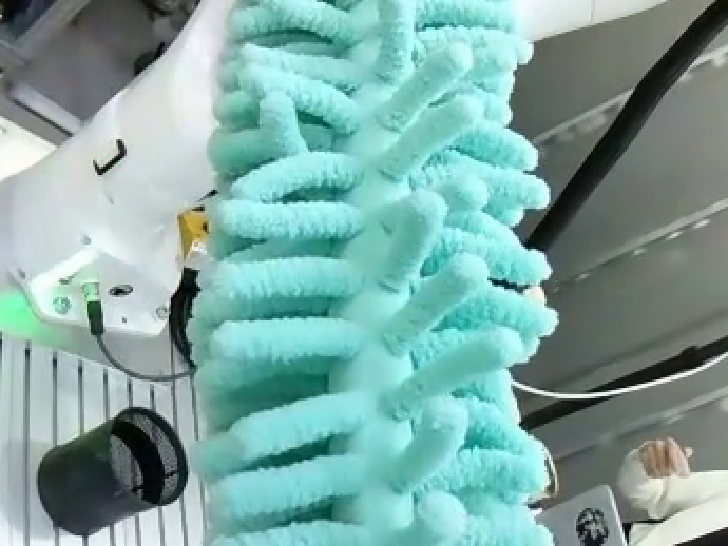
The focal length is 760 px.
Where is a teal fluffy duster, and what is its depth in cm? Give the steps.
Pixel: (359, 329)
Edges: (199, 371), (507, 371)
Span in pixels = 507 − 199 = 308 px
True span ≈ 5.0 cm
Distance from the camera = focal length × true span / span in pixels = 760 × 5.0 / 308 = 12.3 cm
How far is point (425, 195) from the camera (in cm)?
11.8
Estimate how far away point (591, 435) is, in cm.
244.4
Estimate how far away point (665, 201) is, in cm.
245.1
